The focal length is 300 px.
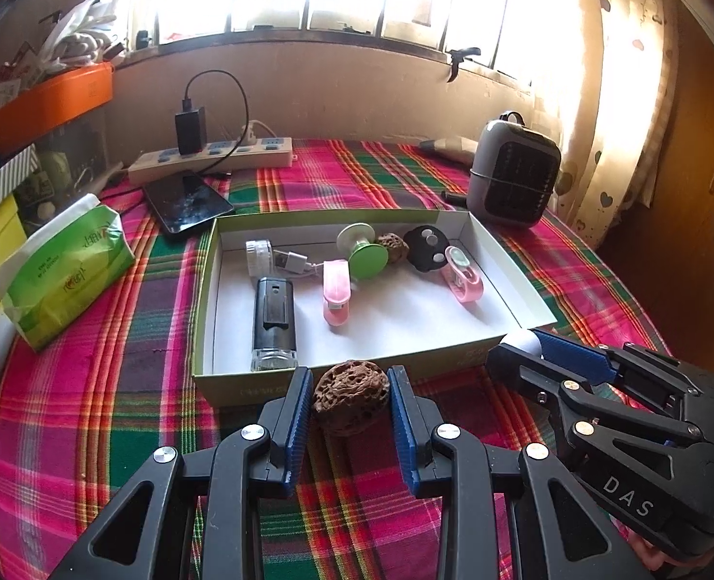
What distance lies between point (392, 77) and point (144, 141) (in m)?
0.489

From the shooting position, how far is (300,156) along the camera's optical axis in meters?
0.428

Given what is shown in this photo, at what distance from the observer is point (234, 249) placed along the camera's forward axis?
24.1cm

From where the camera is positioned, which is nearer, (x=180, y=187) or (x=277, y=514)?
(x=277, y=514)

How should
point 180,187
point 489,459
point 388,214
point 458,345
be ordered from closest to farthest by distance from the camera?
1. point 489,459
2. point 458,345
3. point 388,214
4. point 180,187

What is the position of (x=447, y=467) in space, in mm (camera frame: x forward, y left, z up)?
(67, -25, -47)

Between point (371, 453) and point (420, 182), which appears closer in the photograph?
point (371, 453)

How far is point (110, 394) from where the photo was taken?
0.134 meters

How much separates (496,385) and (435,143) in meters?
0.465

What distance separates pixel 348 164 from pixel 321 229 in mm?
221

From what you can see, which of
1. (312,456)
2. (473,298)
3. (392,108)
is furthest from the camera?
(392,108)

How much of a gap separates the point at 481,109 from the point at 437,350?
641mm

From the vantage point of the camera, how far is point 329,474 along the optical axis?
0.432ft

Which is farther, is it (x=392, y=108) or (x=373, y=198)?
(x=392, y=108)

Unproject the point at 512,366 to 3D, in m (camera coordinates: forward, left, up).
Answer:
(0.122, -0.072, -0.035)

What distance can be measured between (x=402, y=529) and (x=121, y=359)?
203 mm

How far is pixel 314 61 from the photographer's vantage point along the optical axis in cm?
41.9

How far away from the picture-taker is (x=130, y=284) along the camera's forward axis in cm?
19.9

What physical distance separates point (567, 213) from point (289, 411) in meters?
0.616

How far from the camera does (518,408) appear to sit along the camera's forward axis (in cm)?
17.2

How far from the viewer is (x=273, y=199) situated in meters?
0.314

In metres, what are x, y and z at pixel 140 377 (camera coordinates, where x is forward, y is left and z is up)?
(0.148, 0.138, -0.055)

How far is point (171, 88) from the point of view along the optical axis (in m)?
0.364
